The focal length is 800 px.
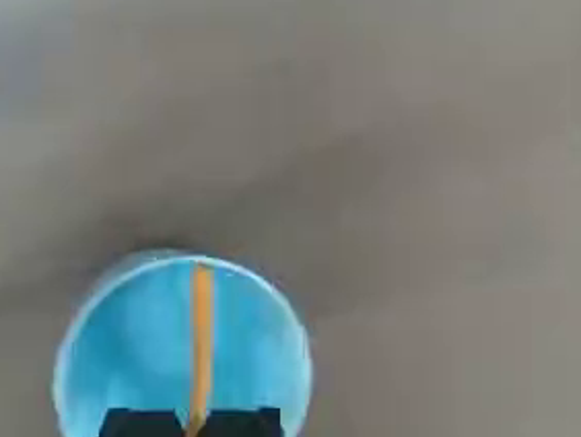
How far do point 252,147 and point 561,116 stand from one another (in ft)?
0.424

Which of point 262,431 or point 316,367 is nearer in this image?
point 262,431

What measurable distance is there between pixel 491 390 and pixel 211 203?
159 millimetres

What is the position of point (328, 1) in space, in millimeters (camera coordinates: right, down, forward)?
(14, -80, 294)

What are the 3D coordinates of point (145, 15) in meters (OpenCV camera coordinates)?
(-0.052, -0.073, 0.281)

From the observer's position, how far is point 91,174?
29.5 centimetres

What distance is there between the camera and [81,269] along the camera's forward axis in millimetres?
305

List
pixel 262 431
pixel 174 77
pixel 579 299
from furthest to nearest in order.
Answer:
pixel 579 299 > pixel 174 77 > pixel 262 431

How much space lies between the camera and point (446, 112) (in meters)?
0.320

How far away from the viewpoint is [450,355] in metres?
0.357

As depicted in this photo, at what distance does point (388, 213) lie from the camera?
0.328 meters

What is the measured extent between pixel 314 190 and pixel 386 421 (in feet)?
0.379

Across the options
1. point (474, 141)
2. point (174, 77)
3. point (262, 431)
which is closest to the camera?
point (262, 431)

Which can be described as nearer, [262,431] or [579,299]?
[262,431]

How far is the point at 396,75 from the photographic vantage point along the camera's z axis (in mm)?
310

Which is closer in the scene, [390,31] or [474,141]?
[390,31]

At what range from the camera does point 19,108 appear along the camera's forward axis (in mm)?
281

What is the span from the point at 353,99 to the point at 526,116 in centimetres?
7.4

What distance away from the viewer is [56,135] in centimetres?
28.7

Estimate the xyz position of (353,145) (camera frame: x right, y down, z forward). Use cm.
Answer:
(2.4, -2.9, 31.5)

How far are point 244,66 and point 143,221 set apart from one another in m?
0.070

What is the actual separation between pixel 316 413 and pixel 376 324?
0.048m

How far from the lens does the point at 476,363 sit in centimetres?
36.2
